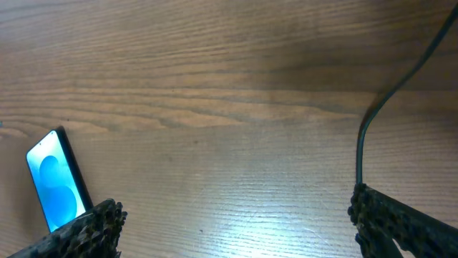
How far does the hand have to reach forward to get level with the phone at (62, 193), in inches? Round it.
approx. 7 inches
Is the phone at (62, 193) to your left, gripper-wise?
yes
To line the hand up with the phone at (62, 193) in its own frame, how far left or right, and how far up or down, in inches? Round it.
left: 9 inches, then down: 5 inches
